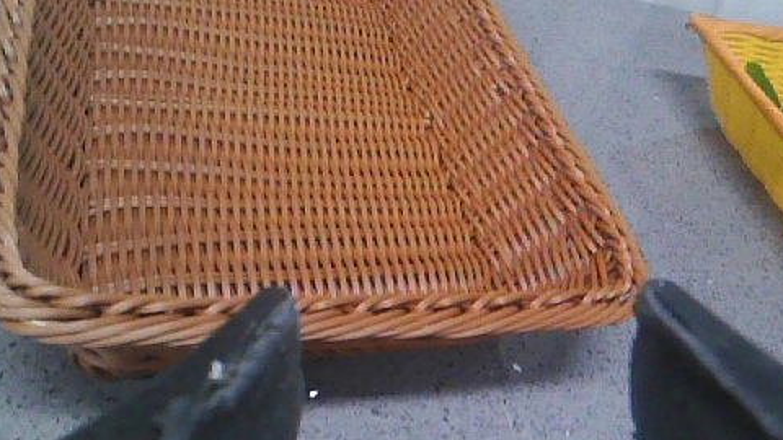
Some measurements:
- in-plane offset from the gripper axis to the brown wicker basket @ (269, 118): 3.6 inches left / 2.0 inches down.
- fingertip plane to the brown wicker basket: 11.0 inches.
